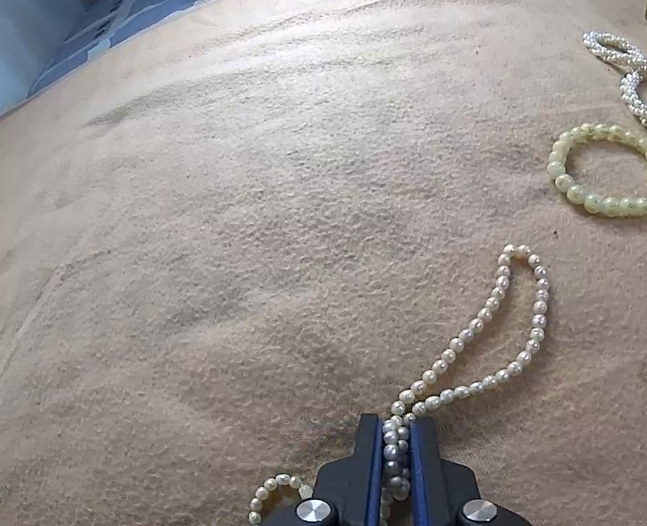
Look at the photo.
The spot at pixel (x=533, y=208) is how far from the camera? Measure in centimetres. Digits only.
14.8
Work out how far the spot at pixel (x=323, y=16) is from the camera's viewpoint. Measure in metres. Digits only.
0.283
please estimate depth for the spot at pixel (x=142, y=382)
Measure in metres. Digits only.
0.145
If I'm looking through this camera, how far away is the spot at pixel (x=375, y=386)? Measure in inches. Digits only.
4.9
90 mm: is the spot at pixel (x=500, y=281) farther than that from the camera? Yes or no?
yes
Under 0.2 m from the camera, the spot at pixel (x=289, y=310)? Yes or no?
yes
